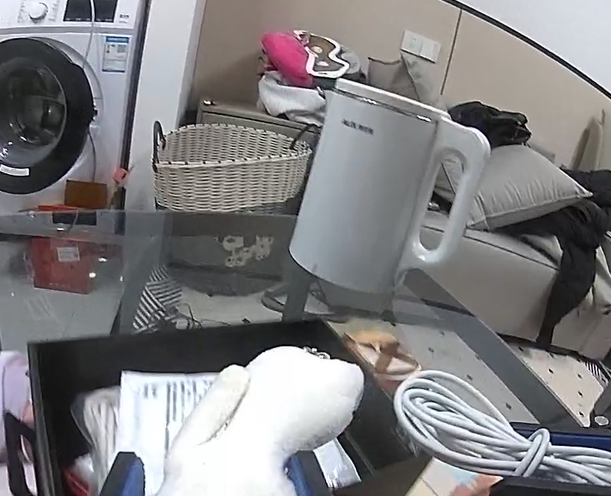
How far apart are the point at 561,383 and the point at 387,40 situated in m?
1.49

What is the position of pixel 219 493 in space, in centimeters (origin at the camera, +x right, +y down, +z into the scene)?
(-1.9, 5.7, 9.4)

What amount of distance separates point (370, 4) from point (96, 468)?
195.5cm

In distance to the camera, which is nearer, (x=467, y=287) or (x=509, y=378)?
(x=509, y=378)

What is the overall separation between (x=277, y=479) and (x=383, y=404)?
142mm

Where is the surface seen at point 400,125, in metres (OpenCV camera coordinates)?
(0.100, -0.129, 0.455)

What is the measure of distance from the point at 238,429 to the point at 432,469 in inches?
9.10

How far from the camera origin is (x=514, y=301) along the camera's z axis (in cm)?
144.4

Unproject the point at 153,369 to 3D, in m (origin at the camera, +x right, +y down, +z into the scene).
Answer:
(-0.083, 0.066, 0.231)

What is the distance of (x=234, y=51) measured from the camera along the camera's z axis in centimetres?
170.2

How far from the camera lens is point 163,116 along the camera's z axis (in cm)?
127.7

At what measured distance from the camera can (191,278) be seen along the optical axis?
46.4cm

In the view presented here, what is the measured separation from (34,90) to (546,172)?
166.8 centimetres

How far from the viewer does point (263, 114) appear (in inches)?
60.44

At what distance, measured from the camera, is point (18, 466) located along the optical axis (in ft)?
0.46

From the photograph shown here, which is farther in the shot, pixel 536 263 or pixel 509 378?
pixel 536 263

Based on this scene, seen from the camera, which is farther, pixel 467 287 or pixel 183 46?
pixel 467 287

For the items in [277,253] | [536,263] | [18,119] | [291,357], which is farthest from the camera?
[536,263]

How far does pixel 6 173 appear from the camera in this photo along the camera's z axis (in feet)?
3.70

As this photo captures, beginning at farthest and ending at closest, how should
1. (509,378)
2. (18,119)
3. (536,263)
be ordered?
(536,263)
(18,119)
(509,378)

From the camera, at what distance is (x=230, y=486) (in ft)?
0.32

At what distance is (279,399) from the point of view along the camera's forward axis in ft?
0.39

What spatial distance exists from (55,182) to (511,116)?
1547 mm
